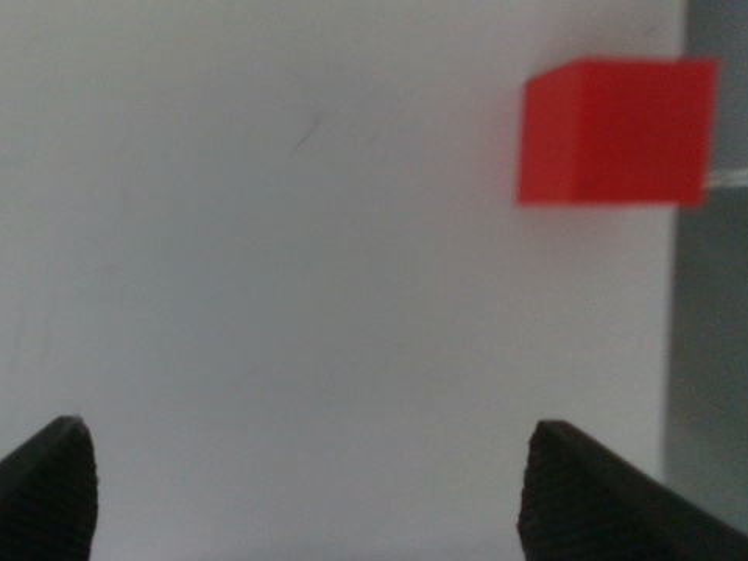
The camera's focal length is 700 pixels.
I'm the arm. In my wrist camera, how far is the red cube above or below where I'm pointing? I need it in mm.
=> up by 33 mm
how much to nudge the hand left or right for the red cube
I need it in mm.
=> right by 115 mm
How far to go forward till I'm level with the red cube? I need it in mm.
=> 155 mm
